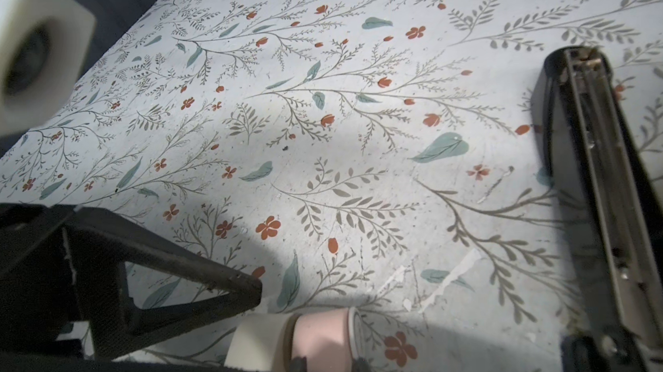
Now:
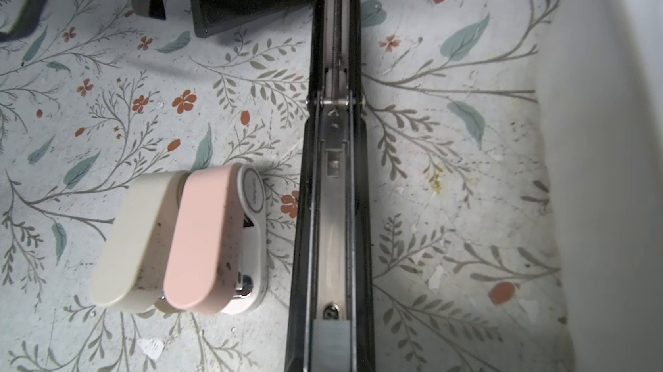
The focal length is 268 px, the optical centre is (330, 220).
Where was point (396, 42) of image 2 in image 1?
[485, 171]
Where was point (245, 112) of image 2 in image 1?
[332, 240]
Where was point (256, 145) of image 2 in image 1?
[348, 276]
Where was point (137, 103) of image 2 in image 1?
[220, 228]
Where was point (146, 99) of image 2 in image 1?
[230, 224]
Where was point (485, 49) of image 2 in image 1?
hidden
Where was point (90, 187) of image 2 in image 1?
hidden
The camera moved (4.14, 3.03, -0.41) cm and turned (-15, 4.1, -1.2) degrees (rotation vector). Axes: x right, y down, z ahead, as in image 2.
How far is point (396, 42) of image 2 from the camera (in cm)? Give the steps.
In image 1: (485, 171)
Lens distortion: small, but non-square pixels can throw off triangulation
Depth by eye ~ 15.1 cm
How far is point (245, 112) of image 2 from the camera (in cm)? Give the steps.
In image 1: (332, 240)
Lens distortion: small
With the camera's turn undone = (332, 240) rotated by (15, -4.1, 1.2) degrees = (313, 169)
Disparity in x = 313 - 245 = 68 px
Pixels from centre = 313 - 330 = -17 px
Depth = (focal length * move right - pixels from centre * move ahead) / disparity = (268 * 4.14 - (-17) * (-0.41)) / 68 = (1109.52 - 6.97) / 68 = 1102.55 / 68 = 16.2 cm
